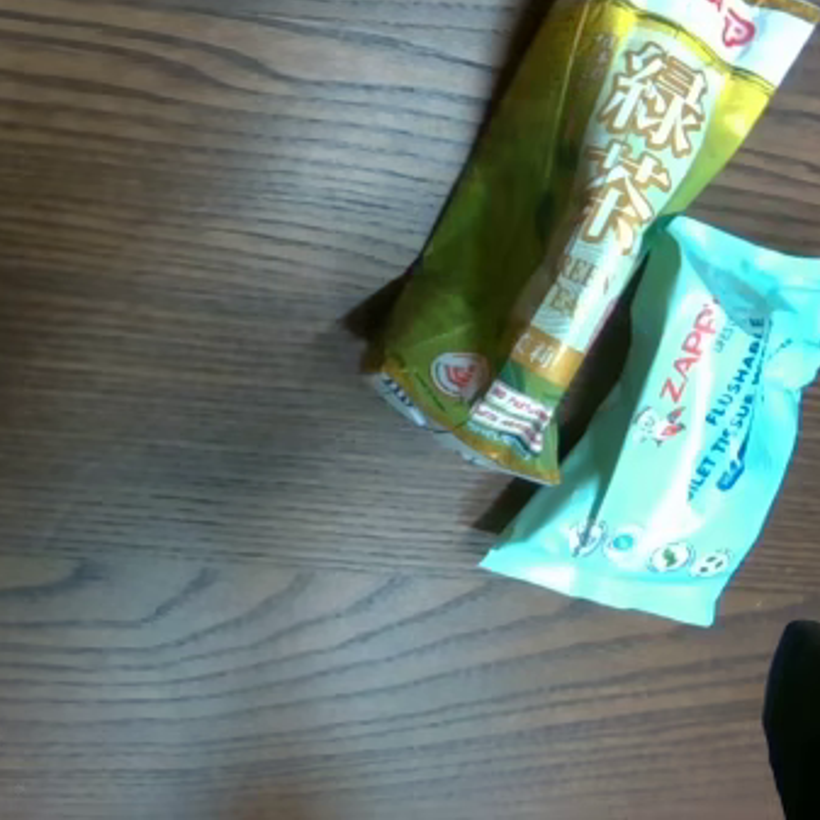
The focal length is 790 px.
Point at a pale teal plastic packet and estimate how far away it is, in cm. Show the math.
Location: (631, 538)
Endpoints: (607, 605), (788, 255)
Size in pixels = √((788 − 607)² + (605 − 255)²) = 394 px
Physical size ≈ 11.7 cm
Depth = focal length × physical size / size in pixels = 790 × 11.7 / 394 = 23.5 cm
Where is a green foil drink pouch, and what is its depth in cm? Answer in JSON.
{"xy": [667, 42], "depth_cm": 17.2}
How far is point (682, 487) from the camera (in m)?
0.225
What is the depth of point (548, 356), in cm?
17.5
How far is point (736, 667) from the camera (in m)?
0.288
